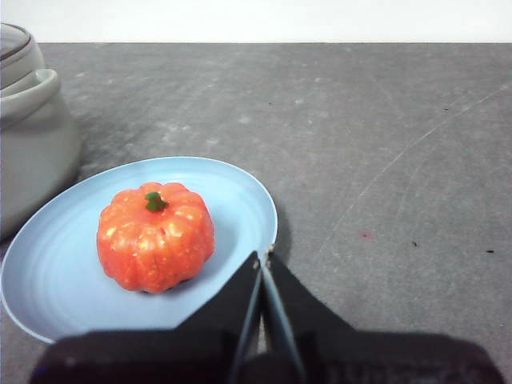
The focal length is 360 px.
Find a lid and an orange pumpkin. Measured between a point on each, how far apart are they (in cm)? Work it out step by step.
Lid: at (11, 47), depth ≈ 28.4 cm
Orange pumpkin: at (155, 230), depth ≈ 22.9 cm
Gap in the image plane ≈ 19.0 cm
Depth gap = 28.4 - 22.9 = 5.5 cm
Straight-line distance = √(gap in the image plane² + depth gap²) = √(19.0² + 5.5²) = 19.8 cm
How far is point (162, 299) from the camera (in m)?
0.25
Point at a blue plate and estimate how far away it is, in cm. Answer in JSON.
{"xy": [59, 295], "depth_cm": 25.5}
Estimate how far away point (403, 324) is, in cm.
22.8
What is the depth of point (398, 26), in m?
0.66
